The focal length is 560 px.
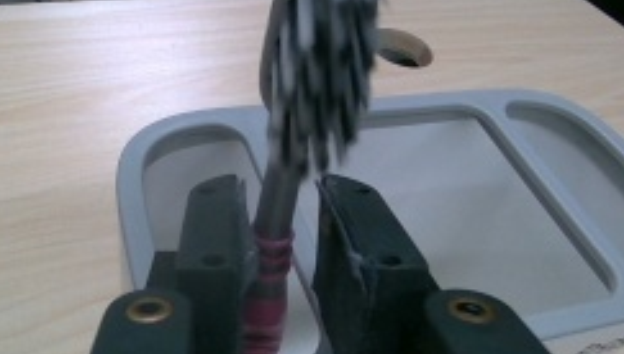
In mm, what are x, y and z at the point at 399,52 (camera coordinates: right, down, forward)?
(61, -91, 423)

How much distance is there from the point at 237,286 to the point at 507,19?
48.0cm

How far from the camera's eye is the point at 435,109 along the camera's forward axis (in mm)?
175

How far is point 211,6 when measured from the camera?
39.8 cm

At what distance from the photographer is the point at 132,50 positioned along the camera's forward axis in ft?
1.115

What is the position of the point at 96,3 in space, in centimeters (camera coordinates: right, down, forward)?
(-14.7, -11.9, 36.5)

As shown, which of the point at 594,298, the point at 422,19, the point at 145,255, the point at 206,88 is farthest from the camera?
the point at 422,19

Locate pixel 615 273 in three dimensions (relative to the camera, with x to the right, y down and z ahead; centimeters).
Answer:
(7.2, 2.3, 14.5)

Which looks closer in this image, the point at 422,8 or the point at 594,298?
the point at 594,298

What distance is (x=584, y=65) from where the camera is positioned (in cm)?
47.5

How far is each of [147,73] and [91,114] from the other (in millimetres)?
51

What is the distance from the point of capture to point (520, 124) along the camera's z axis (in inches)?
7.30

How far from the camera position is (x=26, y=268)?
0.219 metres

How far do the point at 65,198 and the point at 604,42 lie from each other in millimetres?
463

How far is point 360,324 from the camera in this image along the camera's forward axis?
7.9 cm

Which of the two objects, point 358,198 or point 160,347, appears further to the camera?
point 358,198

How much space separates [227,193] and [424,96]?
96 mm

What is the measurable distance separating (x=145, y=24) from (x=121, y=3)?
29 millimetres

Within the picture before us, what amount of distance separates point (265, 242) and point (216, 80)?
0.260 metres

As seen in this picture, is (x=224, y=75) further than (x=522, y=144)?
Yes

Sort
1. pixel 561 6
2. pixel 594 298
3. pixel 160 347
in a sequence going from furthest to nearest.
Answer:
pixel 561 6 > pixel 594 298 > pixel 160 347

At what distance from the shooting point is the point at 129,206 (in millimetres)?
117

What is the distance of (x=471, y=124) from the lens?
0.183 meters
